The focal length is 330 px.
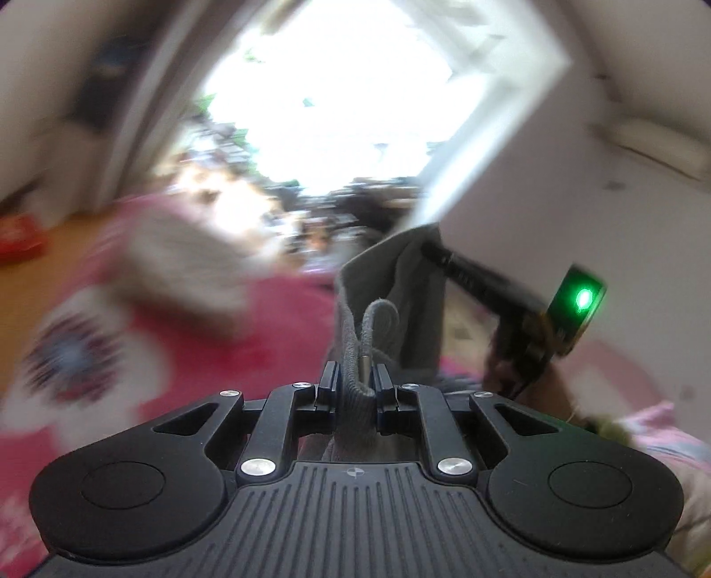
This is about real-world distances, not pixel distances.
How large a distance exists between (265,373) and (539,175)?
6.805 ft

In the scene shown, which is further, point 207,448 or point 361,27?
point 361,27

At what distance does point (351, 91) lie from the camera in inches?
105.34

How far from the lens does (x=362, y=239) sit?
2.251m

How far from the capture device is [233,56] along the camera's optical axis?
1.678 m

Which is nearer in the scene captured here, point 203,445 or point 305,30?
point 203,445

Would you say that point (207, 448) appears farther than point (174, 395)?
No

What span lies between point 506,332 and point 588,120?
2340mm

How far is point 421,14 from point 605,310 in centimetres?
294.0

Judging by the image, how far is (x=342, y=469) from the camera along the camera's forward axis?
62mm

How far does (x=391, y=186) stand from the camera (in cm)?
215.6

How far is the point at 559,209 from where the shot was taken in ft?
6.489

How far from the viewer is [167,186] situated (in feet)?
5.879

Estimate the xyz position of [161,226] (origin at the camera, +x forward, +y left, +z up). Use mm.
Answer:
(481, 326, 110)

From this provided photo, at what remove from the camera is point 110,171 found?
3.439 feet

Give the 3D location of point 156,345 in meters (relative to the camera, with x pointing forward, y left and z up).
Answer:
(0.355, 0.246, -0.065)

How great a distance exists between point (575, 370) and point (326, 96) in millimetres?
2876

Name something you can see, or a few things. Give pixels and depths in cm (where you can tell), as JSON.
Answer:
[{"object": "grey garment", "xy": [391, 285]}, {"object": "pink bedspread", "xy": [276, 321], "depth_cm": 60.2}, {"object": "drawstring cord", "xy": [366, 333]}, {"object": "wooden floor", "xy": [66, 240]}]
